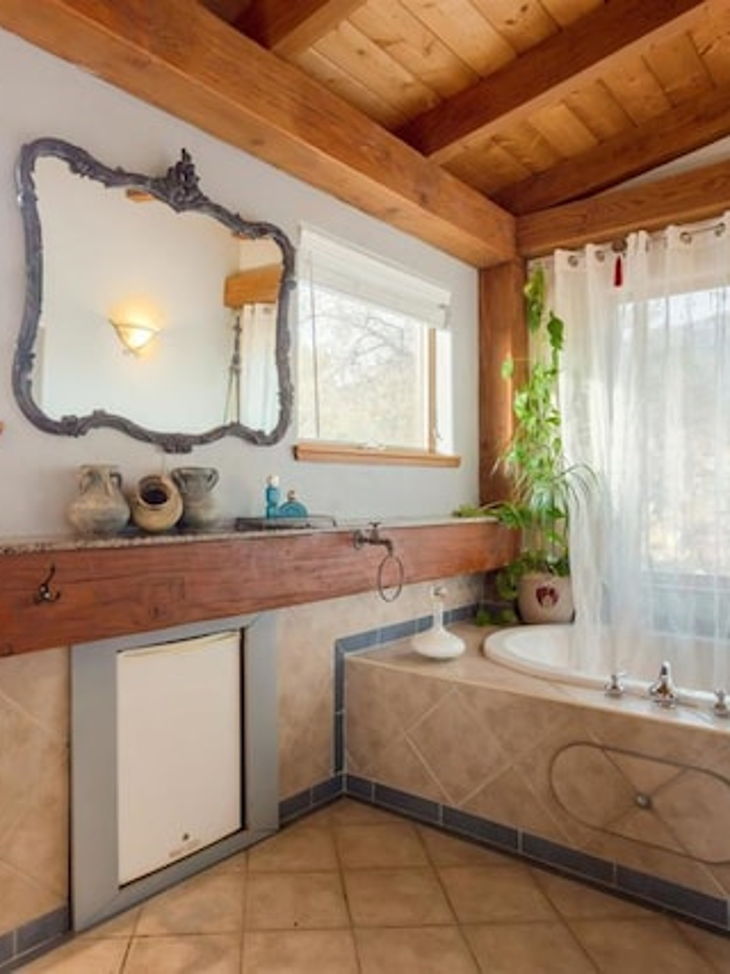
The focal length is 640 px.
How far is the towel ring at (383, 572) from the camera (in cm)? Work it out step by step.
Edge pixels: (390, 552), (390, 603)
Real span ≈ 18.9 cm
Span in pixels = 603 − 552 = 51 px
Distance = focal length × real span ÷ span in pixels = 640 × 18.9 ÷ 51 = 237.2 cm
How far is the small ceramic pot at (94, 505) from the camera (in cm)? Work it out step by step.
Edge pixels: (98, 464), (98, 538)
Real span ≈ 18.2 cm
Span in pixels = 538 − 464 = 74 px
Distance = focal length × real span ÷ span in pixels = 640 × 18.2 ÷ 74 = 157.4 cm
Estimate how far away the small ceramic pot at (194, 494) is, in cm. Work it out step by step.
Edge pixels: (194, 466), (194, 531)
Real span ≈ 18.3 cm
Span in pixels = 531 − 466 = 65 px
Distance = focal length × real span ÷ span in pixels = 640 × 18.3 ÷ 65 = 180.2 cm
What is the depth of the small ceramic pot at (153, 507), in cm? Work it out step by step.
Edge pixels: (157, 473), (157, 533)
Real span ≈ 16.0 cm
Span in pixels = 533 − 473 = 60 px
Distance = focal length × real span ÷ span in pixels = 640 × 16.0 ÷ 60 = 170.7 cm
